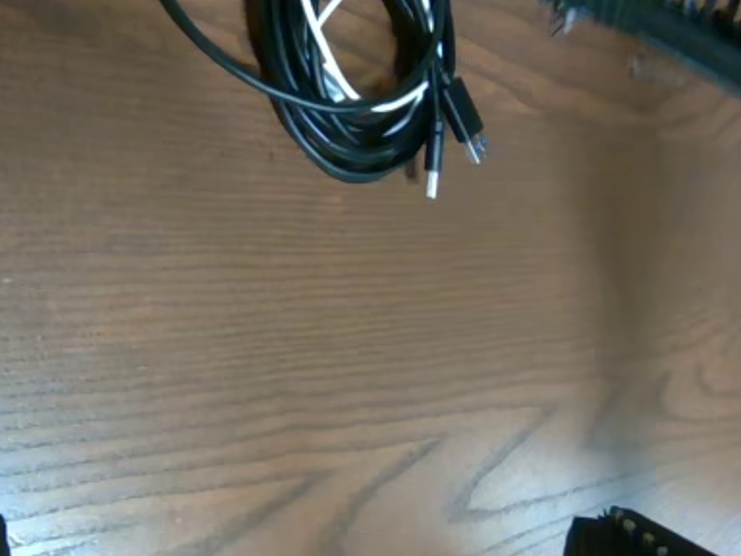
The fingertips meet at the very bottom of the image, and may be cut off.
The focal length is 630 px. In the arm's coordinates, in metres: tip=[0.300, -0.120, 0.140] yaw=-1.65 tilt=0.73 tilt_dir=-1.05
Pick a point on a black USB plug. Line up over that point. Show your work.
Black USB plug: pixel (464, 118)
Going straight down, the gripper lands at: (25, 394)
Gap right in the picture ≈ 0.193 m
Gap up in the picture ≈ 0.119 m
Picture right, in the arm's axes = (cos(yaw), sin(yaw)) = (cos(-1.65), sin(-1.65)) = (-0.079, -0.997)
Picture up, in the arm's axes = (-sin(yaw), cos(yaw)) = (0.997, -0.079)
Move = gap right · picture right + gap up · picture up = 0.193 · (-0.079, -0.997) + 0.119 · (0.997, -0.079) = (0.103, -0.202) m
New position = tip + move = (0.300, -0.120) + (0.103, -0.202) = (0.403, -0.322) m
Length of the move = √(0.103² + (-0.202)²) = 0.227 m
Lined up before moving (within 0.02 m)? 0.227 ≥ 0.02, so no
